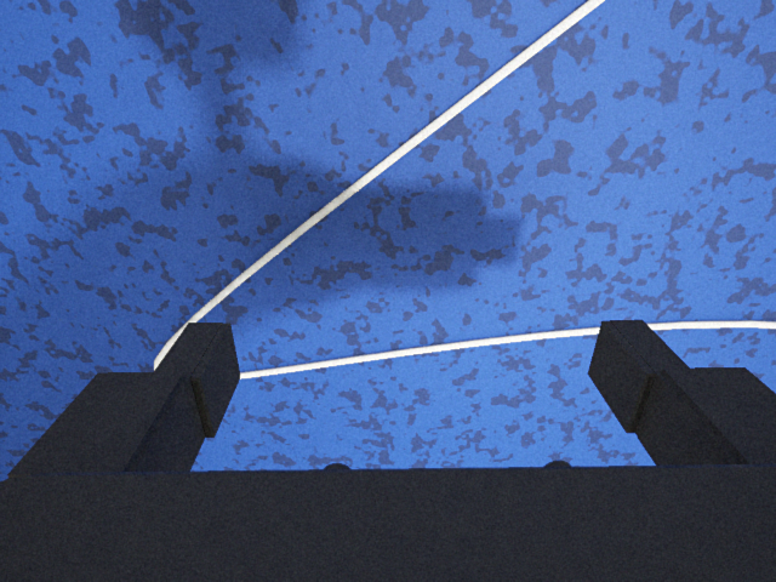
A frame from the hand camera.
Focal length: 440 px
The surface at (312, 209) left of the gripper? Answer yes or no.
Yes

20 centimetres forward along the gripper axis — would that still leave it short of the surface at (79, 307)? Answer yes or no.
No

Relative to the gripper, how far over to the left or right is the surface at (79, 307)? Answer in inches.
6.6 inches to the left

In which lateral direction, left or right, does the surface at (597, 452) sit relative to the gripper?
Right

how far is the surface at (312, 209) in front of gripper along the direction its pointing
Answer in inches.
Around 3.5 inches

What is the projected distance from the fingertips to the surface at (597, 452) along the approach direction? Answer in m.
Around 0.088 metres

